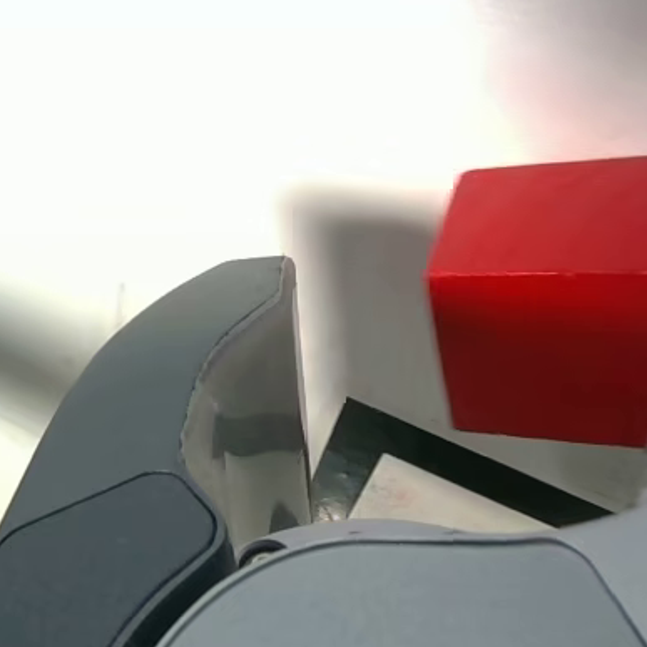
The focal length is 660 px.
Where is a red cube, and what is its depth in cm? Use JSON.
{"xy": [557, 264], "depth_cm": 10.4}
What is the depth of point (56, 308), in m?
0.229
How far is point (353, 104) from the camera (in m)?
0.141
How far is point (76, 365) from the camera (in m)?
0.246
